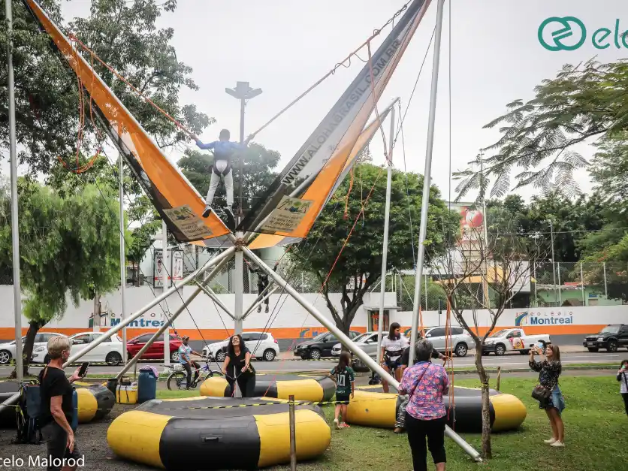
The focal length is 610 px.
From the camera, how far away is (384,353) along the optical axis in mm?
12163

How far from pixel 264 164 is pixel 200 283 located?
23.8m

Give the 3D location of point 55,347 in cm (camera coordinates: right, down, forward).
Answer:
(-231, 100, 543)

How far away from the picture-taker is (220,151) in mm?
9603

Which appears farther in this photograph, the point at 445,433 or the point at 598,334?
the point at 598,334

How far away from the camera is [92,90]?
9739mm

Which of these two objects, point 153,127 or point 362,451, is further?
point 153,127

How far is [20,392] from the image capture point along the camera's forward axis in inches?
356

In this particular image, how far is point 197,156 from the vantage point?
109 feet

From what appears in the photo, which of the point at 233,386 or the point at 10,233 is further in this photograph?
the point at 10,233

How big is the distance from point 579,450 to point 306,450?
3.89m

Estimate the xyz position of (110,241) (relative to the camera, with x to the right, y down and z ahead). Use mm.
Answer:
(-7575, 223, 22536)

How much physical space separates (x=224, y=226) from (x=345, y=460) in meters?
4.04

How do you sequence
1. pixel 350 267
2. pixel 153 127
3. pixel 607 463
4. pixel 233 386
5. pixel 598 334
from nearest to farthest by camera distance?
pixel 607 463
pixel 233 386
pixel 153 127
pixel 350 267
pixel 598 334

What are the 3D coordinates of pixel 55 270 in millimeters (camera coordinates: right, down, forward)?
(-9100, 1242, 21317)

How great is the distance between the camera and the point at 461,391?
10.7 meters

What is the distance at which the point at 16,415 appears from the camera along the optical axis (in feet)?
30.7

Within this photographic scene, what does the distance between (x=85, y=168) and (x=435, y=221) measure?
15.9 metres

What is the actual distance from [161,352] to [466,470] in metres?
22.3

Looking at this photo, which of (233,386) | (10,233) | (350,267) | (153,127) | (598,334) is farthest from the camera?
(598,334)

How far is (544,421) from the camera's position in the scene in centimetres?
1117

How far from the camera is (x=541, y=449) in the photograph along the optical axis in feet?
28.3

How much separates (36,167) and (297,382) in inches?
287
